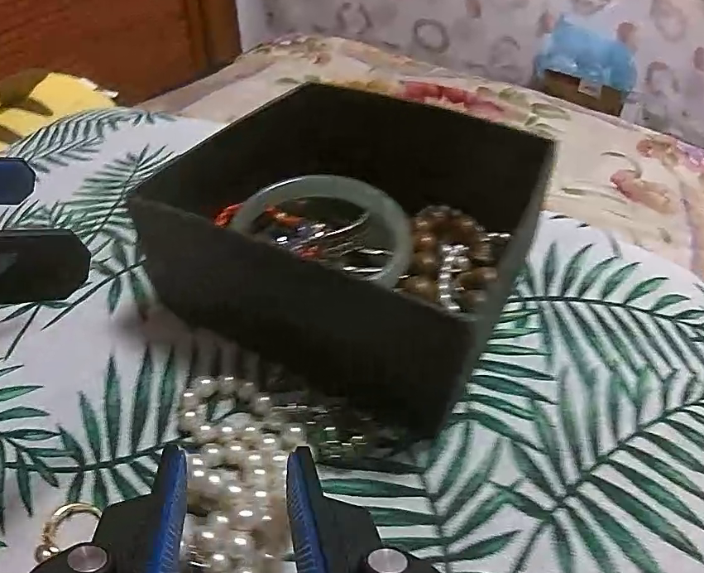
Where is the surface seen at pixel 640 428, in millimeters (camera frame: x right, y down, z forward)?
(113, 49, 166)

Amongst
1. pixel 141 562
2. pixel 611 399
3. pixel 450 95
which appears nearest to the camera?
pixel 141 562

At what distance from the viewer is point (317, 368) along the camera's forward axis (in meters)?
0.170

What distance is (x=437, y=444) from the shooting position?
16.1 centimetres

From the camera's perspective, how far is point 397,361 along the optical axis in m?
0.146

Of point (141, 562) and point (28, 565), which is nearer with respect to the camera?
point (141, 562)

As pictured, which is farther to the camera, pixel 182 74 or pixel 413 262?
pixel 182 74

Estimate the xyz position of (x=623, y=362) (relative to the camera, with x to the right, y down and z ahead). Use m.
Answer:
(0.115, 0.027, 0.190)

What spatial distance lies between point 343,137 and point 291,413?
147mm

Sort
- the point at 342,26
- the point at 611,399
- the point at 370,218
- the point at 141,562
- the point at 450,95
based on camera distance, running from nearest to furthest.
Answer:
the point at 141,562 → the point at 611,399 → the point at 370,218 → the point at 450,95 → the point at 342,26

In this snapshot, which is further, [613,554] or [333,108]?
[333,108]

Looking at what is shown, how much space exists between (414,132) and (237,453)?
16.5cm

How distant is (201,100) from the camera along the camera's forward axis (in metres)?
0.975

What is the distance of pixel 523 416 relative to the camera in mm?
170

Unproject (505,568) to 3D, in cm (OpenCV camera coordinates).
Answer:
(4.9, 8.0, 13.0)

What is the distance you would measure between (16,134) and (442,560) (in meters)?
0.705

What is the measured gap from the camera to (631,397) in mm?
176

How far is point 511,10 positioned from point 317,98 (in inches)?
73.14

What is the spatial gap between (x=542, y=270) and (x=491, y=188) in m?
0.044

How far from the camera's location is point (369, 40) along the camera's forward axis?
200.3cm

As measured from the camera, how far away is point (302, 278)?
0.145m

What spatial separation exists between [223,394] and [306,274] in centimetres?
6.1

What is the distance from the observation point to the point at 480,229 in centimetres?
24.2
